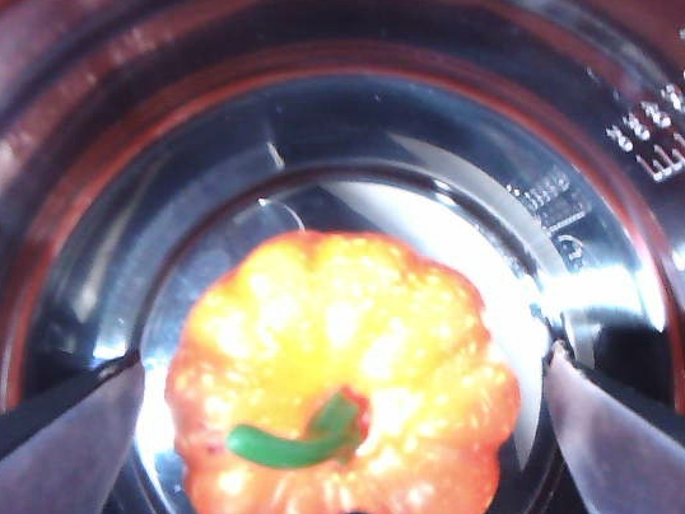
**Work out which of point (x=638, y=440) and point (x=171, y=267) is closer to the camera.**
point (x=638, y=440)

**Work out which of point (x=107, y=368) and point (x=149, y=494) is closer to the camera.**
point (x=107, y=368)

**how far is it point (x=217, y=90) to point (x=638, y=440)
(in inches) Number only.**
4.3

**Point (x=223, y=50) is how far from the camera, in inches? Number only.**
4.8

